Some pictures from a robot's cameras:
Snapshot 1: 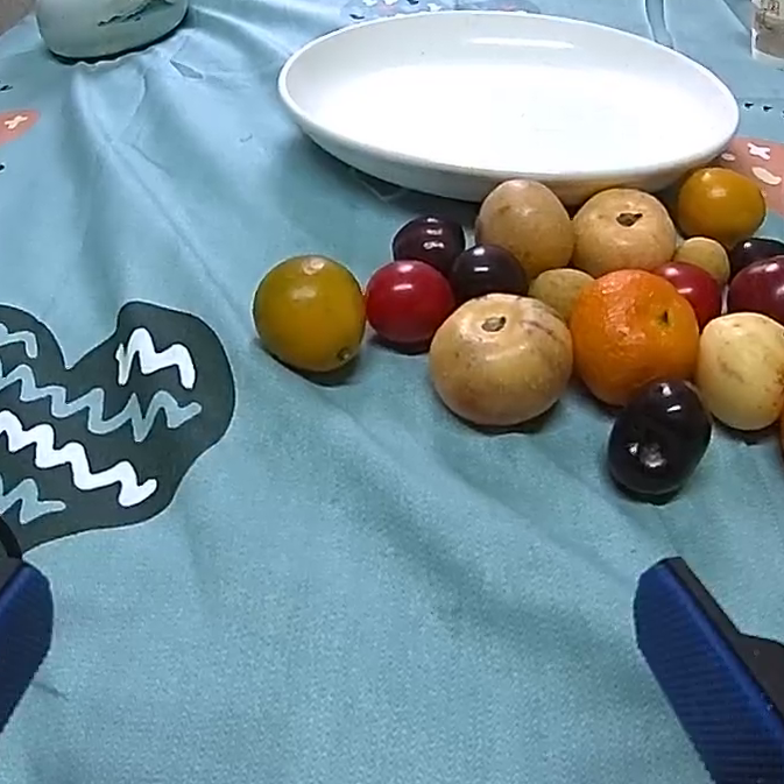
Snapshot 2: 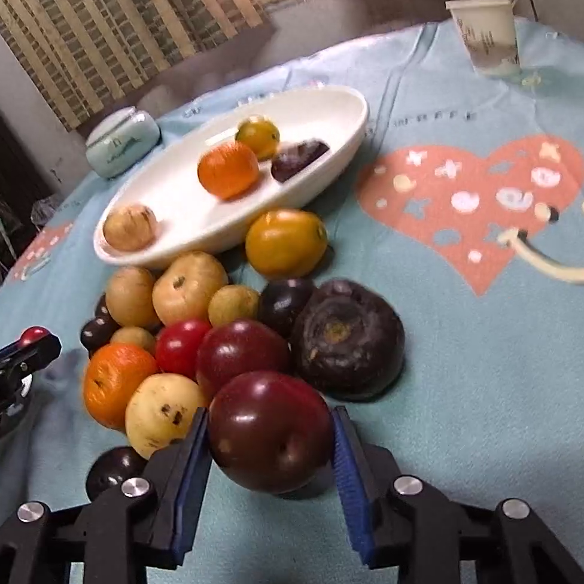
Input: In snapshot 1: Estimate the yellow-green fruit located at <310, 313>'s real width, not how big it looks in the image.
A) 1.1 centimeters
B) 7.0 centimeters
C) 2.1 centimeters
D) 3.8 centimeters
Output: D
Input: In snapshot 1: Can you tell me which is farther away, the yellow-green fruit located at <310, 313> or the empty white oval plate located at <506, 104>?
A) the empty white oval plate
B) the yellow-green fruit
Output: A
